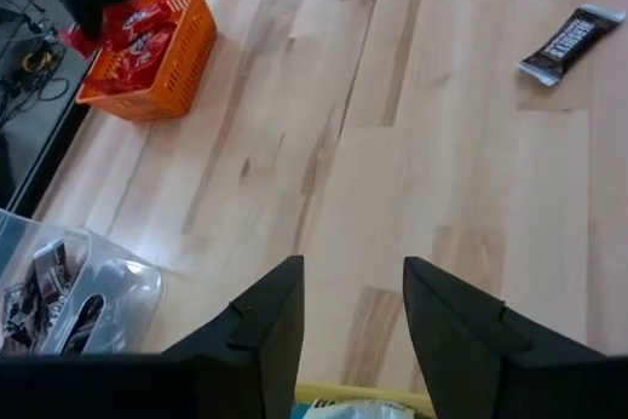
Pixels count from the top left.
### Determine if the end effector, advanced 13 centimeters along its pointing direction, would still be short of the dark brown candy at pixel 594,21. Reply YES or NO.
YES

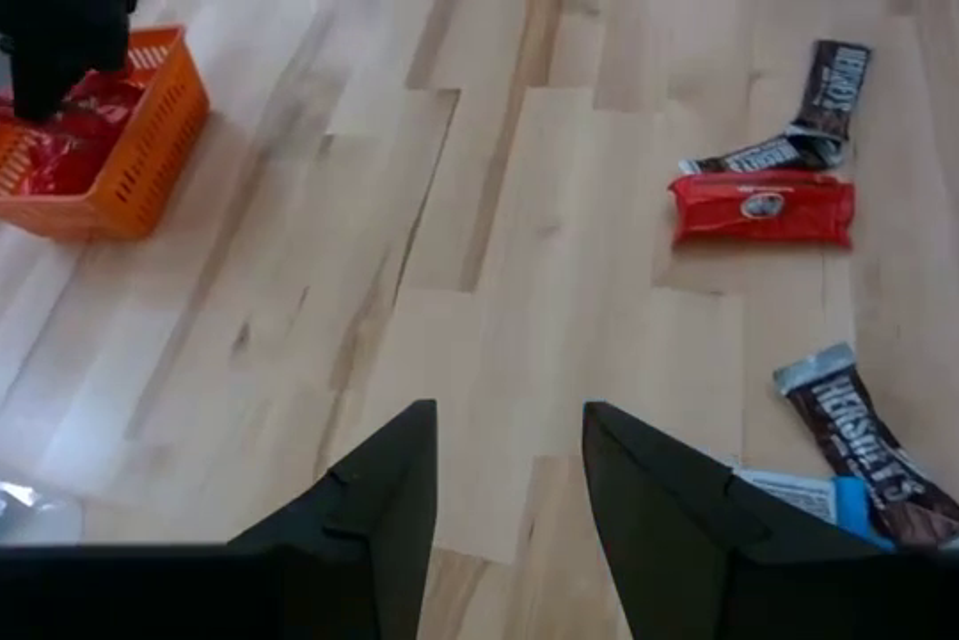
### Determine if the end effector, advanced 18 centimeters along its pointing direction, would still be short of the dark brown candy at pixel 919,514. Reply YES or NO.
NO

